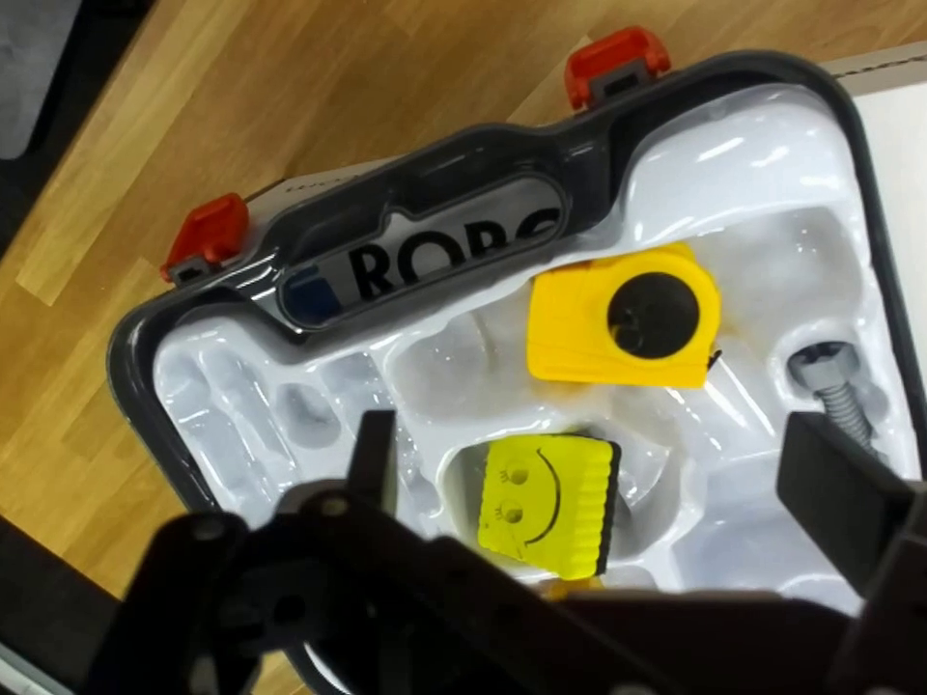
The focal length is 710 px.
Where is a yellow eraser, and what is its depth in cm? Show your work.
Pixel: (523, 501)
Endpoints: (545, 570), (551, 434)
Span in the image = sqrt((551 - 545)**2 + (570 - 434)**2) = 136 px
Real span ~ 4.9 cm
Depth = focal length * real span / span in the image = 710 * 4.9 / 136 = 25.6 cm
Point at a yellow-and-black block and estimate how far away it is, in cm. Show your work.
Pixel: (556, 327)
Endpoints: (528, 309), (721, 317)
Span in the image = sqrt((721 - 528)**2 + (317 - 309)**2) = 193 px
Real span ~ 6.3 cm
Depth = focal length * real span / span in the image = 710 * 6.3 / 193 = 23.2 cm
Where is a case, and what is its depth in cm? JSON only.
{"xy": [740, 145], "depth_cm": 20.0}
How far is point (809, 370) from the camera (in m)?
0.23
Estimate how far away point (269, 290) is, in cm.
25.5
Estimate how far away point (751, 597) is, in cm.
9.7
